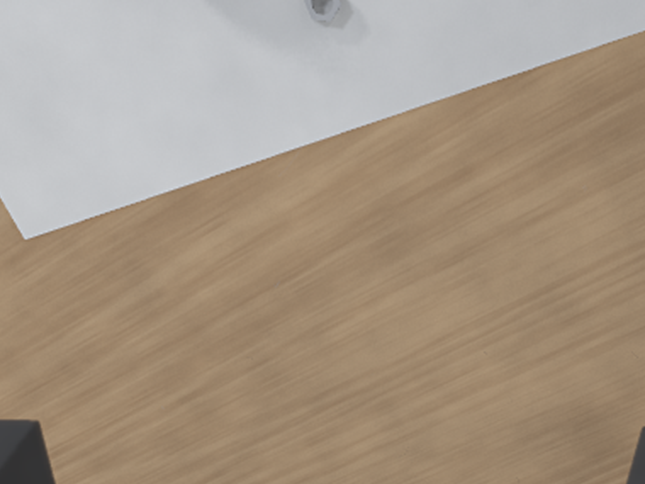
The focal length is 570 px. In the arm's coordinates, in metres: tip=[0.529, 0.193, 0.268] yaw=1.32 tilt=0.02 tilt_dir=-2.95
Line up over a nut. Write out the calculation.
Nut: at (309, 2)
Going straight down, the gripper lands at: (347, 181)
Gap right in the image ≈ -0.016 m
Gap up in the image ≈ 0.074 m
Image right, in the arm's axes = (cos(yaw), sin(yaw)) = (cos(1.32), sin(1.32)) = (0.248, 0.969)
Image up, in the arm's axes = (-sin(yaw), cos(yaw)) = (-0.969, 0.248)
Move = gap right × image right + gap up × image up = -0.016 × (0.248, 0.969) + 0.074 × (-0.969, 0.248) = (-0.076, 0.003) m
New position = tip + move = (0.529, 0.193) + (-0.076, 0.003) = (0.453, 0.196) m
Distance to move = √((-0.076)² + 0.003²) = 0.076 m
Lined up already (within 0.02 m)? 0.076 ≥ 0.02, so no
